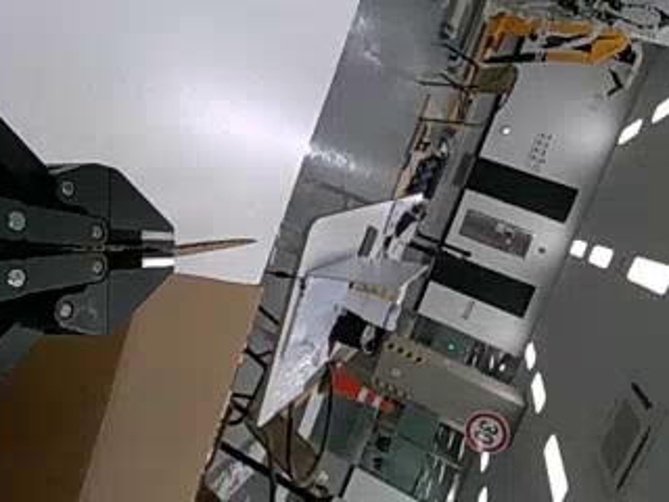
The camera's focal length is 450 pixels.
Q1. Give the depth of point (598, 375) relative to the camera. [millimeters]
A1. 4770 millimeters

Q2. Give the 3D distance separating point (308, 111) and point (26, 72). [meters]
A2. 0.345 meters

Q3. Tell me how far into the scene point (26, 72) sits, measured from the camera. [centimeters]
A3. 27.5 centimeters

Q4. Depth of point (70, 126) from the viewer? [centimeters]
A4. 31.2 centimeters

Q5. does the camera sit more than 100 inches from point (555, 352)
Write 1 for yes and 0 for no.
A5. 1

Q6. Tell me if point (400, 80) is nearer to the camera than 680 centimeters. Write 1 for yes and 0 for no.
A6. 1

